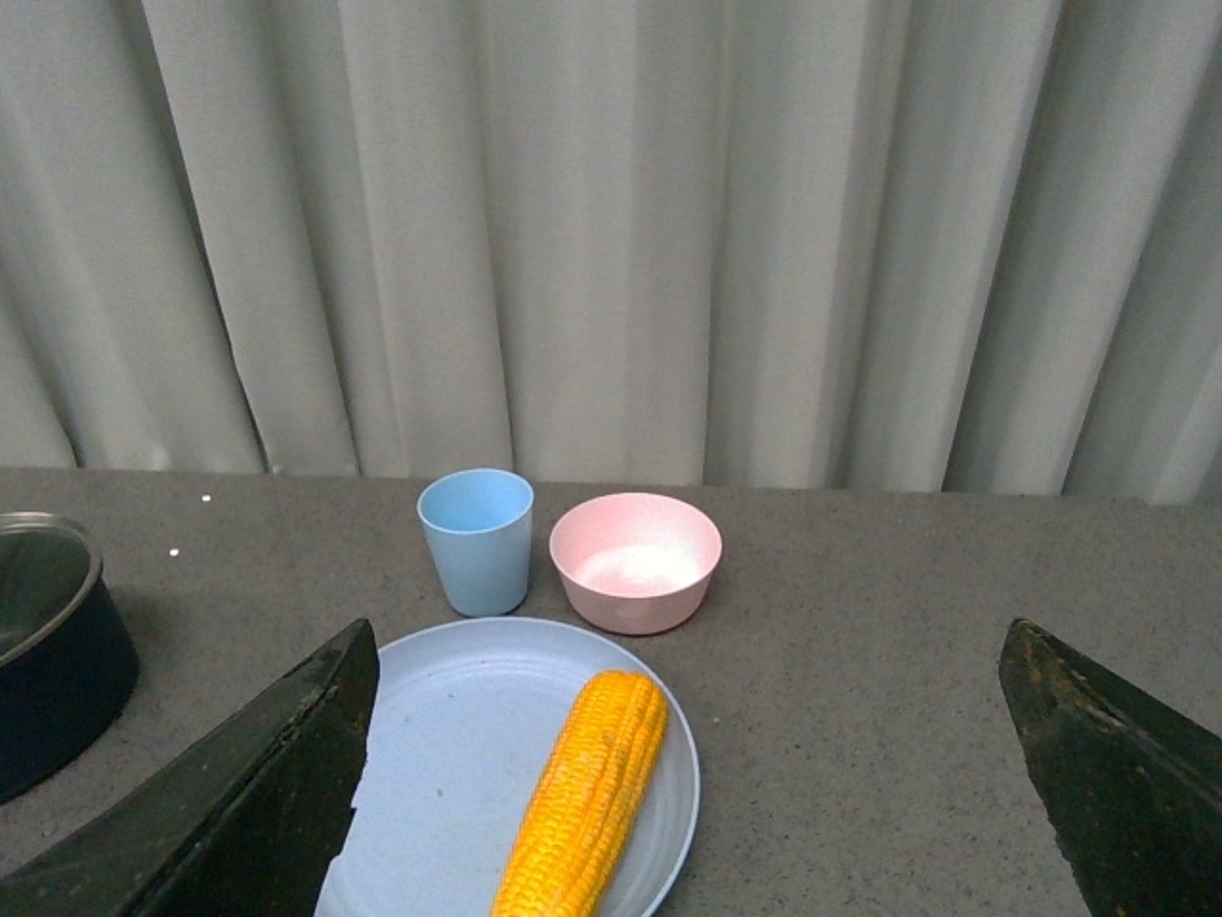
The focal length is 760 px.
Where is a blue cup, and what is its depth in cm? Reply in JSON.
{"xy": [472, 511], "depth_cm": 54.9}
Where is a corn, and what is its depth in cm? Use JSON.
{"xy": [592, 788], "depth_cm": 35.8}
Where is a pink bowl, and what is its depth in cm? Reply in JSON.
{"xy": [634, 554], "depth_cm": 58.7}
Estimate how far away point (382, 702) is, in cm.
45.6
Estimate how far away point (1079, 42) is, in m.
0.514
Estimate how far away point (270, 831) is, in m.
0.074
